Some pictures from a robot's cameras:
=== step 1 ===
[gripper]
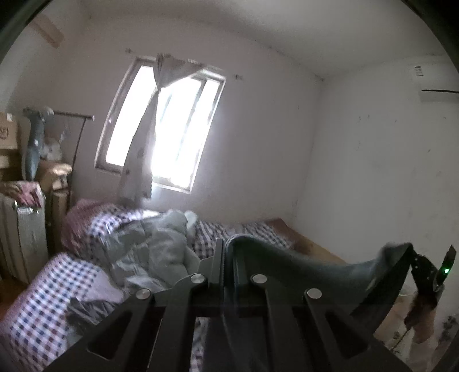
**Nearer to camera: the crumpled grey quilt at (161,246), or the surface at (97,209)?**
the crumpled grey quilt at (161,246)

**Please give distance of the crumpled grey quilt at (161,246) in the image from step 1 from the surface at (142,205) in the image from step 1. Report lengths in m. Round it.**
~0.7 m

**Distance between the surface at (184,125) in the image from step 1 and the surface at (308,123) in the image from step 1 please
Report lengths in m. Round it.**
~1.4 m

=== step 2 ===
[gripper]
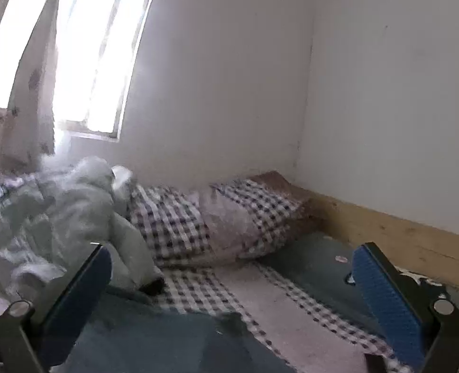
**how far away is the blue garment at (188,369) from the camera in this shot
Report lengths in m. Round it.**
~0.5 m

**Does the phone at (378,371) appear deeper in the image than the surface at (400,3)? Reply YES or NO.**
NO

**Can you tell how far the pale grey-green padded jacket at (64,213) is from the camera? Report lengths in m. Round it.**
~0.8 m

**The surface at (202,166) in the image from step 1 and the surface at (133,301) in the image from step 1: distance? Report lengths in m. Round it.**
~1.5 m

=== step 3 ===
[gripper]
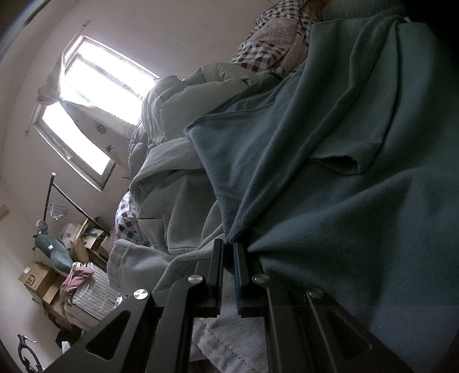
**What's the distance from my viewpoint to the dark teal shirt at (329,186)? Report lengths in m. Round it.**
~0.1 m

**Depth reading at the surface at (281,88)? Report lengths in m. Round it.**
~0.2 m

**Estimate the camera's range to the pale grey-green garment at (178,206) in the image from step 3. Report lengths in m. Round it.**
~0.2 m

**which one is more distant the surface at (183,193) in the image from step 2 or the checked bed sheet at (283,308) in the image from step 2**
the surface at (183,193) in the image from step 2

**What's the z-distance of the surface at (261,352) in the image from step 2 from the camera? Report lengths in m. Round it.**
~0.7 m

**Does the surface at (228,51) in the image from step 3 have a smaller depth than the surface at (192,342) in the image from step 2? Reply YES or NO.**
NO

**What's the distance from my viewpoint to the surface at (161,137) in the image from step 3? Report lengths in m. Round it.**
~0.4 m

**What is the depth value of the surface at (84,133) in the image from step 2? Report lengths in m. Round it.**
~1.4 m

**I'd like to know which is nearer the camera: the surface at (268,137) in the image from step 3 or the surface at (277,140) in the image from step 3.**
the surface at (277,140) in the image from step 3

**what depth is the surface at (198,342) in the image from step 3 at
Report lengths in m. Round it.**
~0.1 m

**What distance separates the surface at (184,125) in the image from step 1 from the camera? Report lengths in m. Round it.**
~1.5 m

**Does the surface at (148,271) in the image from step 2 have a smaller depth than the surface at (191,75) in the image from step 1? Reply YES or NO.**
YES

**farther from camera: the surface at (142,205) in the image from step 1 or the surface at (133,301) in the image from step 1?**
the surface at (142,205) in the image from step 1

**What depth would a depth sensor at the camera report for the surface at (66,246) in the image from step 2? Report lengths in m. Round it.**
~0.7 m

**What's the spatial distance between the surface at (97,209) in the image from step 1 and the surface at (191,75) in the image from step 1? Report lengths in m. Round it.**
~1.4 m

